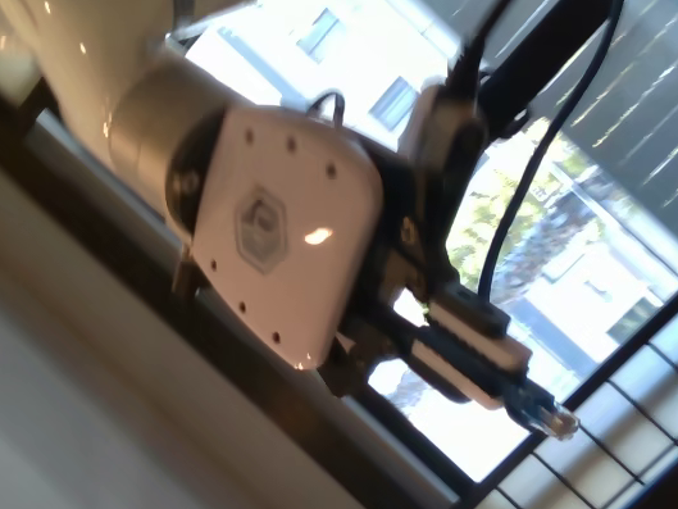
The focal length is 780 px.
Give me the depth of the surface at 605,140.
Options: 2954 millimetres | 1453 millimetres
2954 millimetres

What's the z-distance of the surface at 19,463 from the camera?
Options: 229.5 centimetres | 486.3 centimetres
229.5 centimetres

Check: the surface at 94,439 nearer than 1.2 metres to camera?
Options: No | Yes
No

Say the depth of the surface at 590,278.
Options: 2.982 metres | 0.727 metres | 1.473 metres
2.982 metres

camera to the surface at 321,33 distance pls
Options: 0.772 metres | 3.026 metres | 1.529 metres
3.026 metres

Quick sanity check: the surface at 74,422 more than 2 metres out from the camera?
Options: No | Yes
Yes

